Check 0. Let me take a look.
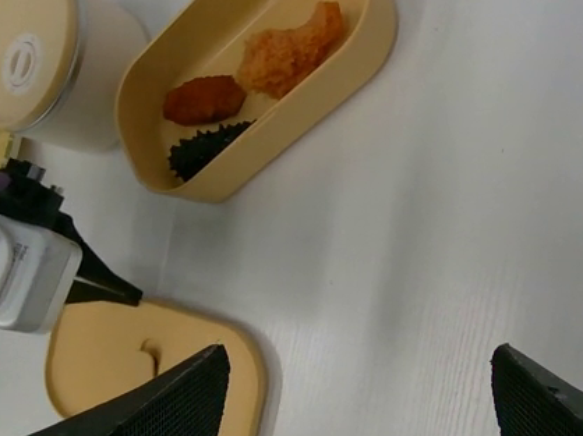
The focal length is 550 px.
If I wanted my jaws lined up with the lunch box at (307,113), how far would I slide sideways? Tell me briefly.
Should be 3.1 cm to the left.
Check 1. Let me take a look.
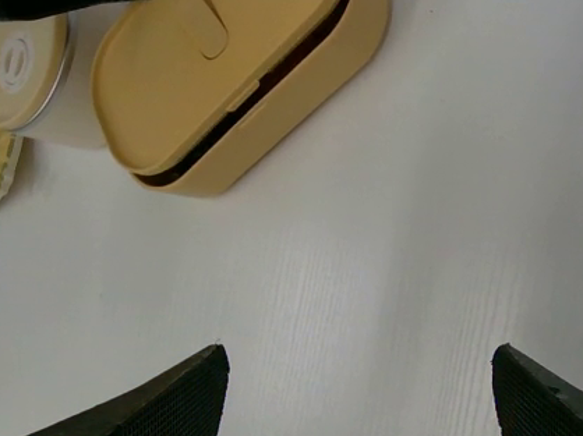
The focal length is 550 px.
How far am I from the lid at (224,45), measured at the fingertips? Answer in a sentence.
The lid at (224,45) is 22.2 cm away.
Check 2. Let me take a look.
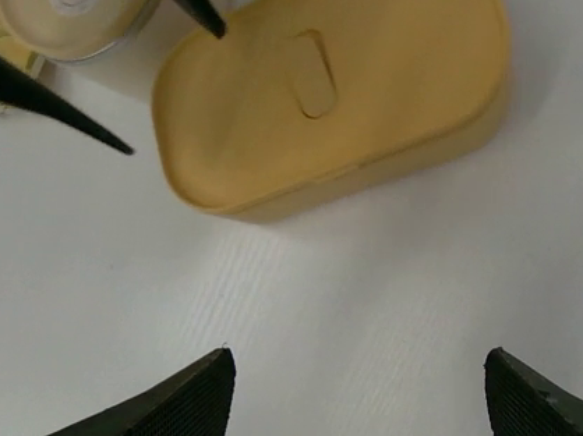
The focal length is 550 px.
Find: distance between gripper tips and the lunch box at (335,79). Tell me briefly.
About 16.6 cm from the lunch box at (335,79).
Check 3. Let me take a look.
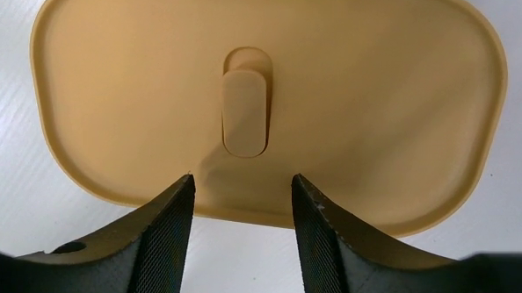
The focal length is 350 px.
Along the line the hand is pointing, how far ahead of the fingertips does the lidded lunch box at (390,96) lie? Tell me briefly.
Approx. 1.4 cm.
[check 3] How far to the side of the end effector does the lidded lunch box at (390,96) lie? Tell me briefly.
Probably 5.7 cm to the right.
